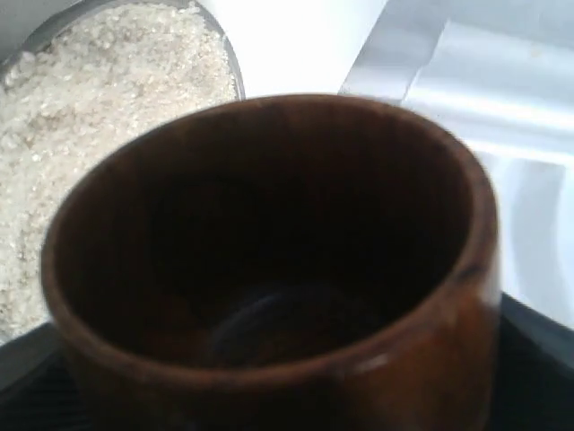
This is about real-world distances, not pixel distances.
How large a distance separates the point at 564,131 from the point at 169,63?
79.2 centimetres

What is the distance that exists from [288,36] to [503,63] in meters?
0.545

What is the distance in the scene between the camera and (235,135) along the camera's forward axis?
4.21 inches

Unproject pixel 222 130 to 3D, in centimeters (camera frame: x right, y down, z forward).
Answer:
(-1.5, -1.6, 10.6)

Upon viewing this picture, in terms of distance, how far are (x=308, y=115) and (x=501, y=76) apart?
2.748ft

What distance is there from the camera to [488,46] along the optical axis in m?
0.830

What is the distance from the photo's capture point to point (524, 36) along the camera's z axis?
81.3 cm

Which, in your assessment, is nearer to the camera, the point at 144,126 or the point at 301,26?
the point at 144,126

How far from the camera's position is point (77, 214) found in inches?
3.47

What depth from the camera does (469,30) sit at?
0.846m

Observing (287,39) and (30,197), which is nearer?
(30,197)

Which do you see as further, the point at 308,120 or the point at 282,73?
the point at 282,73

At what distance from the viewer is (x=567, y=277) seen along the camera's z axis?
799 millimetres

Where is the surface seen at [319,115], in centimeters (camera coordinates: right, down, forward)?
(0.8, -1.9, 10.4)

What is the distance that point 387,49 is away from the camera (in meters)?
0.888

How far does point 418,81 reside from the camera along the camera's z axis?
33.77 inches

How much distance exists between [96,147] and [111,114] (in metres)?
0.018

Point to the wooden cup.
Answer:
(444,297)
